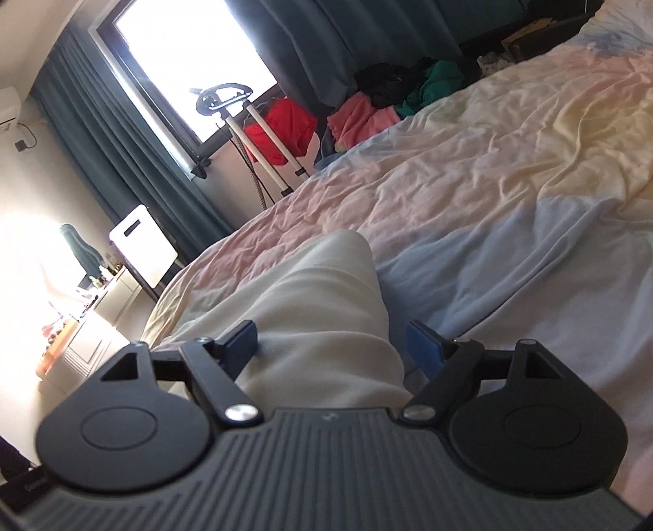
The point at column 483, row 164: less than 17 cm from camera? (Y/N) N
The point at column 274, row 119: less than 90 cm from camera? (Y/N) N
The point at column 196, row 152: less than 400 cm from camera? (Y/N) Y
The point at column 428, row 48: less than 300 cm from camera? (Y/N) Y
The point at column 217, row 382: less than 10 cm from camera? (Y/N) Y
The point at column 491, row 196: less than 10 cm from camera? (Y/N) N
